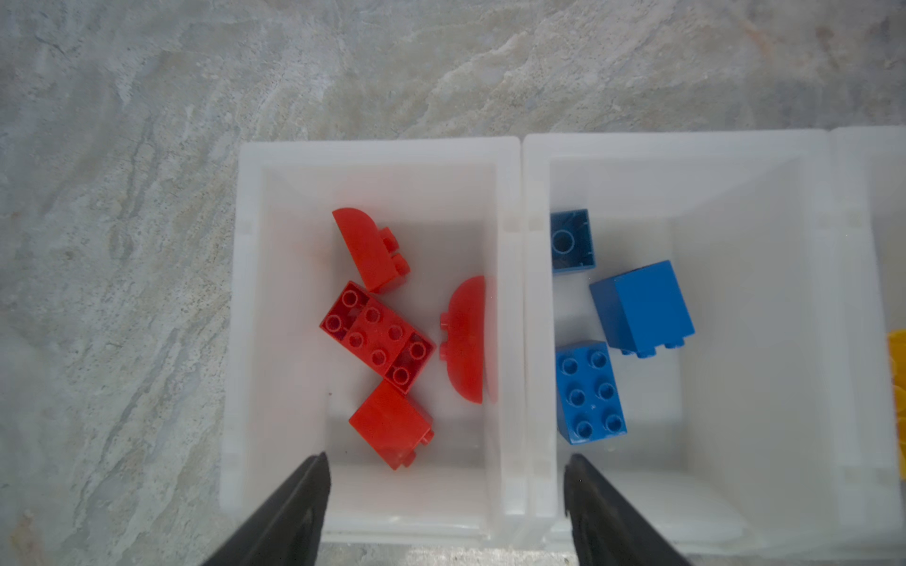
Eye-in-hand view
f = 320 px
Operator: how wide would u say the red lego seen at x=391, y=421 is
A: 0.038 m
B: 0.083 m
C: 0.056 m
D: 0.026 m
Robot: A: 0.038 m
Operator: What's the z-distance of the blue brick seen at x=590, y=409 from the camera?
A: 0.363 m
B: 0.750 m
C: 0.175 m
Robot: C: 0.175 m
